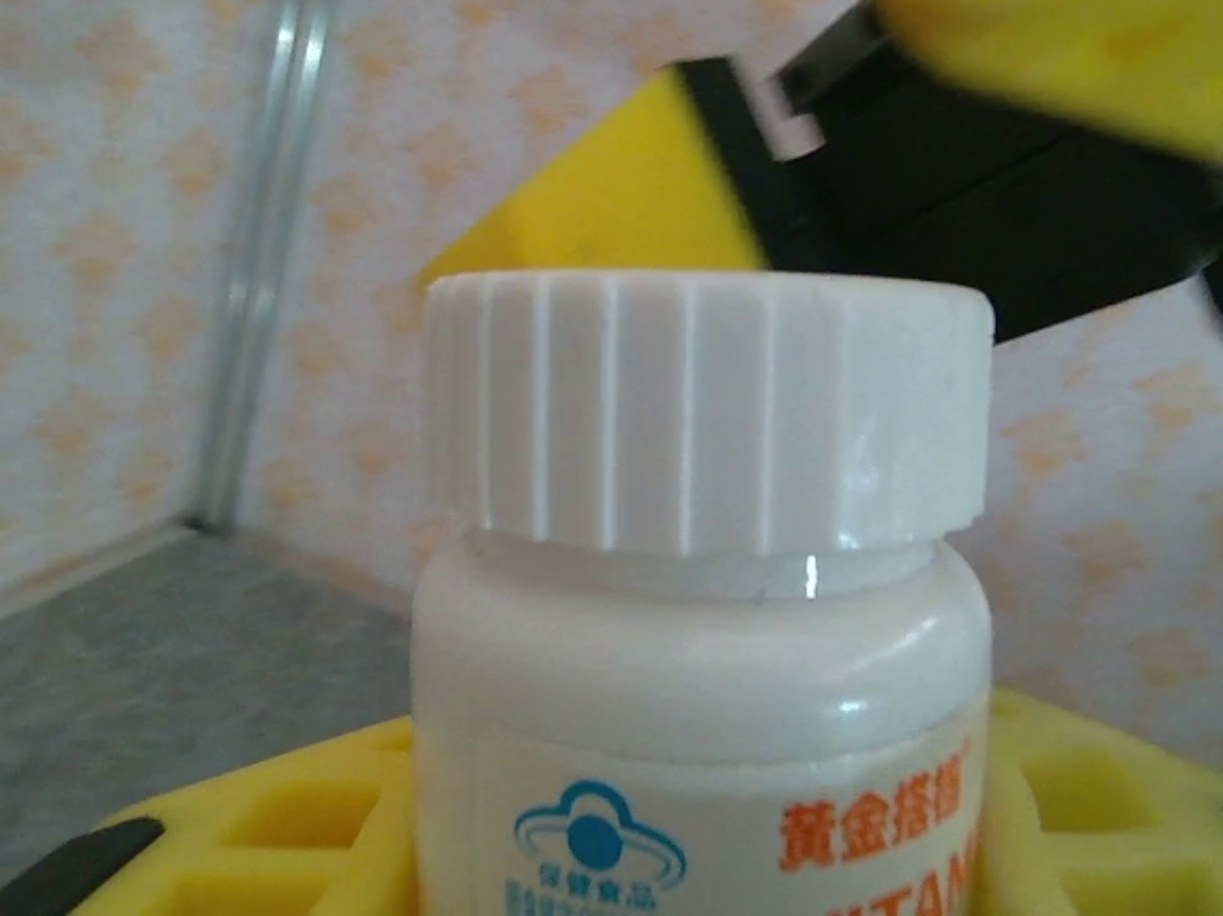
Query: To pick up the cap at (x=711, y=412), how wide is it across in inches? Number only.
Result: 0.6
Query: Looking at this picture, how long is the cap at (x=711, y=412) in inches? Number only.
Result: 1.5
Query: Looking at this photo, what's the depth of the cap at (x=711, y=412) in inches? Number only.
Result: 1.8
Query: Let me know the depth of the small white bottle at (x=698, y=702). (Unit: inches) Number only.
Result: 1.9
